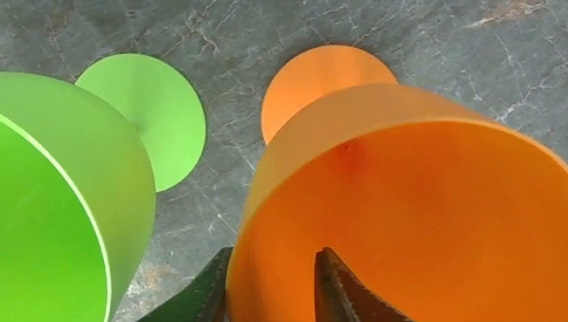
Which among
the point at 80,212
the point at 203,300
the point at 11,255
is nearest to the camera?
the point at 203,300

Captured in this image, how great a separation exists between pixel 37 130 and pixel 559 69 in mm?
251

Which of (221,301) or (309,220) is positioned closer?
(221,301)

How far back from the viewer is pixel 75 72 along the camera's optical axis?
26.4 cm

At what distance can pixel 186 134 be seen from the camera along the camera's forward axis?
270 millimetres

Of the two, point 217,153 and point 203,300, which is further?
point 217,153

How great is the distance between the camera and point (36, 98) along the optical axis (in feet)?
0.403

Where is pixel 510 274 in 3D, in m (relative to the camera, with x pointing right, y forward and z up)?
(0.060, 0.133, -0.030)

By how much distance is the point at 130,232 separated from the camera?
0.128 metres

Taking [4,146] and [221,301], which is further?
[4,146]

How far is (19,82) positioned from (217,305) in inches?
3.09

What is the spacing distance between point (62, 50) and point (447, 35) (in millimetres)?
195

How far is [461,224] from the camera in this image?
0.505 feet

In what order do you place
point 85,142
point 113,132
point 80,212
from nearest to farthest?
point 85,142, point 113,132, point 80,212

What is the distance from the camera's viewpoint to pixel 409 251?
16.8cm

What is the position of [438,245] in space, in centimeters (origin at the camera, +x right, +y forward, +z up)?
(4.9, 16.0, -2.7)

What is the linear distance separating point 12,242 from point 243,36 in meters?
0.145

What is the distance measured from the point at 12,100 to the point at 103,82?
6.14 inches

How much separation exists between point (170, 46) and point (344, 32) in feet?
0.289

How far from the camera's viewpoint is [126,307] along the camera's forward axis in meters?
0.300

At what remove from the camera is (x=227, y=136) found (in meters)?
0.272

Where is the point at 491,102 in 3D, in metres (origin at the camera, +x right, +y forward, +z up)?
(0.108, 0.267, 0.030)

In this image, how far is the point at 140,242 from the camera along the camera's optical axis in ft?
0.458
